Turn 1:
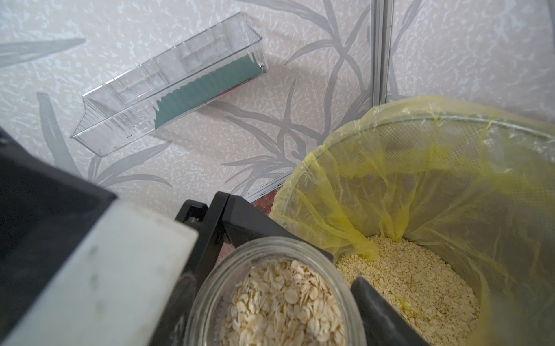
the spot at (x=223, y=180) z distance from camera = 63 cm
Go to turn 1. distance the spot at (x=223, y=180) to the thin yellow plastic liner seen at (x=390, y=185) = 47 cm
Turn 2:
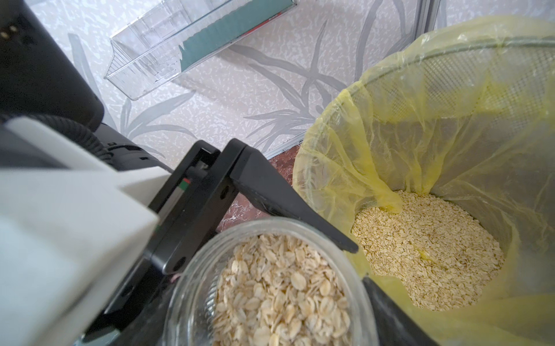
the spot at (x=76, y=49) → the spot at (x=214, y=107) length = 28 cm
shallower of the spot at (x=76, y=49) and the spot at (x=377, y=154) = the spot at (x=377, y=154)
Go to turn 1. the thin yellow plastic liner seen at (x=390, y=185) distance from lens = 29 cm
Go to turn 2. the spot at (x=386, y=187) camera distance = 35 cm
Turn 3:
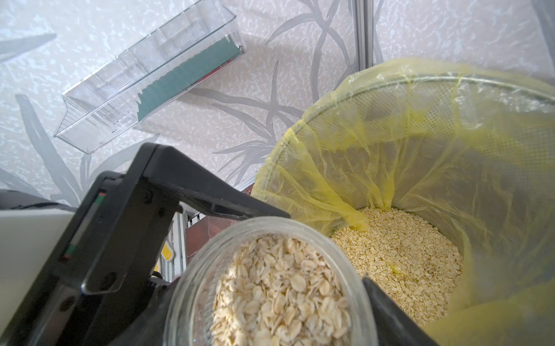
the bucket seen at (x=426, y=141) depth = 25 cm
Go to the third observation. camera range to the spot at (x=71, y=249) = 9 cm
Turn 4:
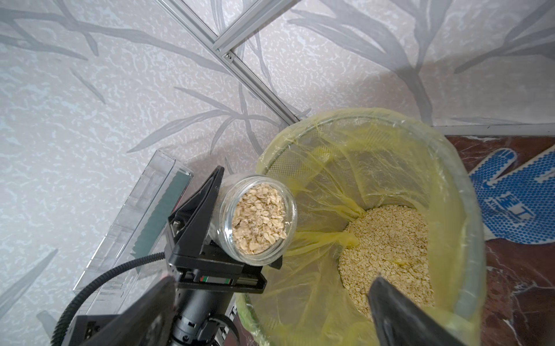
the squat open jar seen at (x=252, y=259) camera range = 18 cm
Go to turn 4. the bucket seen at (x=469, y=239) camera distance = 13 cm
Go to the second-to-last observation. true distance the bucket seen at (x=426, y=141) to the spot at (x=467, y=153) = 4 cm
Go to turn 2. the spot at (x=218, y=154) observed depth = 11 cm
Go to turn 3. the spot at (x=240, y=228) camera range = 9 cm
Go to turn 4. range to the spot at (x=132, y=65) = 44 cm
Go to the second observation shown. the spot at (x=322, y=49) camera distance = 50 cm
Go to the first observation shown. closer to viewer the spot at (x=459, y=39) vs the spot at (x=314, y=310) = the spot at (x=314, y=310)
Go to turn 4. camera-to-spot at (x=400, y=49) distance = 34 cm
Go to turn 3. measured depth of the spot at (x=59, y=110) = 40 cm
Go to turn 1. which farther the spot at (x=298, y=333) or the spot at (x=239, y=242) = the spot at (x=239, y=242)
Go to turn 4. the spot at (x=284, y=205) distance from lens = 19 cm
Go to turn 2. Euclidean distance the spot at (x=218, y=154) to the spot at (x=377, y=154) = 27 cm
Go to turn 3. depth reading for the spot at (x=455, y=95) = 19 cm
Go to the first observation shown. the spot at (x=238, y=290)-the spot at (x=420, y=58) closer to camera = the spot at (x=238, y=290)
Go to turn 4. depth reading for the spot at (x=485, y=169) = 34 cm
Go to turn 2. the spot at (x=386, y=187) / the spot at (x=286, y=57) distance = 37 cm
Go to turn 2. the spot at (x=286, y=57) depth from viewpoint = 49 cm
